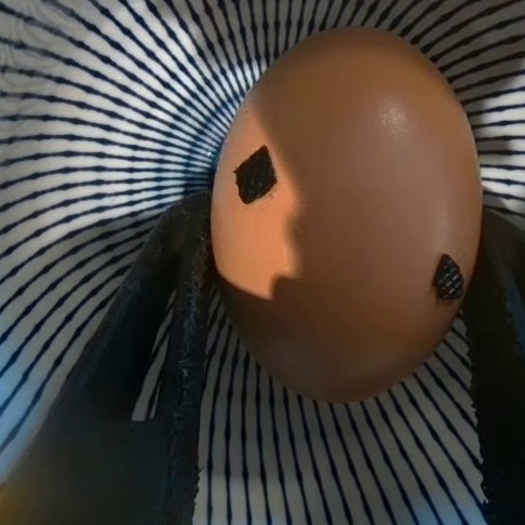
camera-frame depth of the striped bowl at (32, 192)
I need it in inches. 4.2 inches.
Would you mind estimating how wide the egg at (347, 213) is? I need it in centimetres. 3.8 centimetres.
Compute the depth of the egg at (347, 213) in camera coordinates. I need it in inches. 3.5 inches.
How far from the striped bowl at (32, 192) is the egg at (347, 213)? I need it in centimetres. 5.0 centimetres.
